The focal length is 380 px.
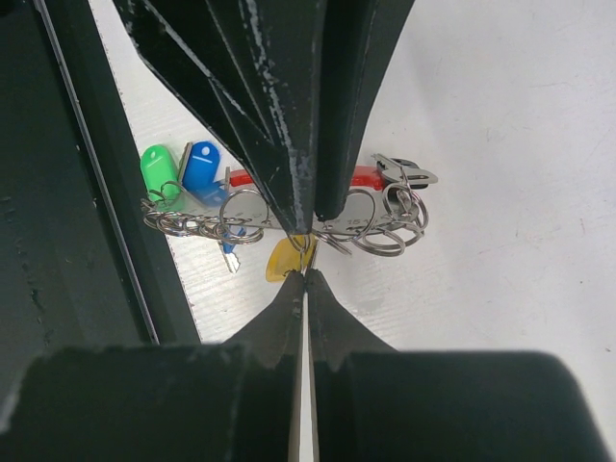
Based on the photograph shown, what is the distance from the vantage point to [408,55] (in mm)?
245

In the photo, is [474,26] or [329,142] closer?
[329,142]

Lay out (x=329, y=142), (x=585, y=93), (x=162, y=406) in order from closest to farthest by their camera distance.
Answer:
1. (x=162, y=406)
2. (x=329, y=142)
3. (x=585, y=93)

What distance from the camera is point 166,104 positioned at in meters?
0.250

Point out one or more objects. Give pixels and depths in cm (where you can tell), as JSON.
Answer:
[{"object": "keys", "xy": [202, 164], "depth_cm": 24.8}, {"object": "keyring", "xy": [364, 176]}, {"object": "table", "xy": [481, 144], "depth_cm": 24.6}]

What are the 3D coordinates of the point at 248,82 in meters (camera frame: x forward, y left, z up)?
(0.084, 0.013, 0.034)

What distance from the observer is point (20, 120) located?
0.251 meters

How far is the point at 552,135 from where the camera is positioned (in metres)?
0.244

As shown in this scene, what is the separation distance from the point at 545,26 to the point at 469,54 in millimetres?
52

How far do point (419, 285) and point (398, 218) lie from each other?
120mm

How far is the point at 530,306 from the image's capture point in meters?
0.247

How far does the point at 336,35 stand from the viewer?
0.301 feet

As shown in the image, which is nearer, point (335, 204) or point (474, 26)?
point (335, 204)

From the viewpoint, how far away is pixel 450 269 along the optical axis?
0.248 metres

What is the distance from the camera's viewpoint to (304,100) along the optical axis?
88mm

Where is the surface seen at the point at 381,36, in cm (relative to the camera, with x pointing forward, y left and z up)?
(9.2, -1.8, 5.0)

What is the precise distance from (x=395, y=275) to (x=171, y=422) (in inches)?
9.07

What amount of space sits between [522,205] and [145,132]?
25.5cm
